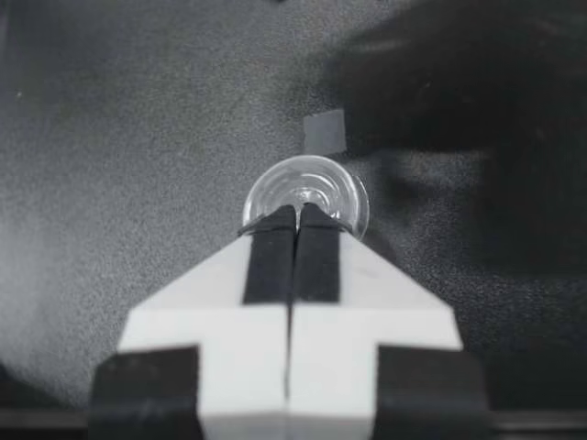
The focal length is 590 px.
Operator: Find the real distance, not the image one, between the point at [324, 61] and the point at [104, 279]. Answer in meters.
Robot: Approx. 0.143 m
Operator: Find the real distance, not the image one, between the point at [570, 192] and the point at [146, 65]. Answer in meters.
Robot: Approx. 0.217 m
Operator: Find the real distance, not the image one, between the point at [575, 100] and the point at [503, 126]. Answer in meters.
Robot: Approx. 0.028 m
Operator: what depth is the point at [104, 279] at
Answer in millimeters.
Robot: Approx. 270 mm
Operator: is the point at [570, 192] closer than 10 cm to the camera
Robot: No
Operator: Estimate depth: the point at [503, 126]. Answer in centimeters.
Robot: Approx. 22.9 cm
